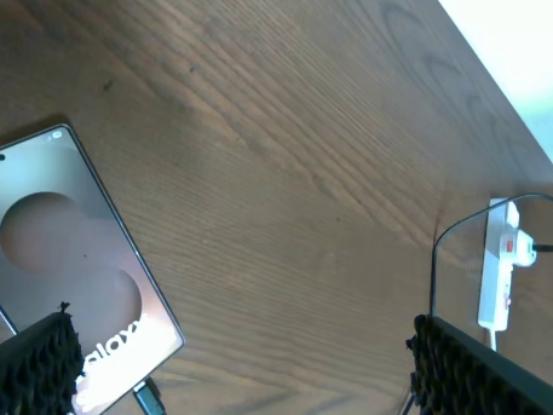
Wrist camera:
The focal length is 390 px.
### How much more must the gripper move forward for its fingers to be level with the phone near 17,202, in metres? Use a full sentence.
For the fingertips to be even with the phone near 17,202, the arm must advance 0.113 metres.

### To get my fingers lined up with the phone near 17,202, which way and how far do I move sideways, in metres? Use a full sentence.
The horizontal offset in the image from the tool tip to the phone near 17,202 is 0.126 metres to the left.

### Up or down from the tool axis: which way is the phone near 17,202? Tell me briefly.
Go down.

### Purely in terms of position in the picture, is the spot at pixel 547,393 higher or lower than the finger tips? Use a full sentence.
The spot at pixel 547,393 is lower in the picture.

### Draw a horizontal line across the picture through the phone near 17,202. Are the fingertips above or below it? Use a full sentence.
In the picture, the fingertips are below the phone near 17,202.

